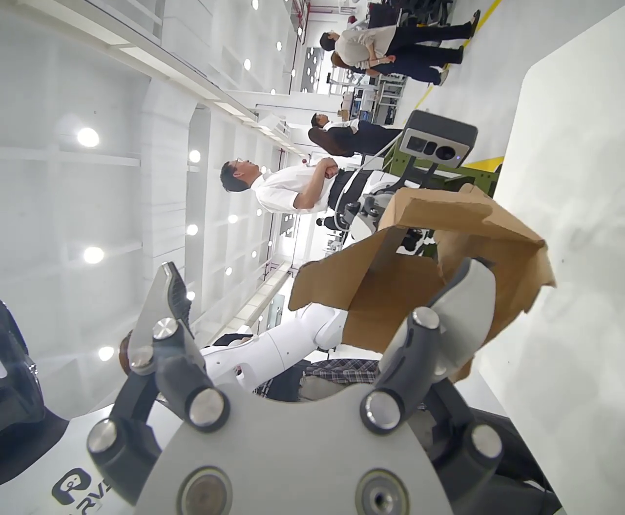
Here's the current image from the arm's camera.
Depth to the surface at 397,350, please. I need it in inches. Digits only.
2.8
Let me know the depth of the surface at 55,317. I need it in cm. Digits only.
322.1
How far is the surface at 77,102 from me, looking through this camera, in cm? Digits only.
320.1
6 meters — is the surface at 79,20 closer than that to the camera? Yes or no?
Yes
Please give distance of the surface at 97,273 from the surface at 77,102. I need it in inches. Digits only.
105.6
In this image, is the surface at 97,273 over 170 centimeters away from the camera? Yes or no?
Yes
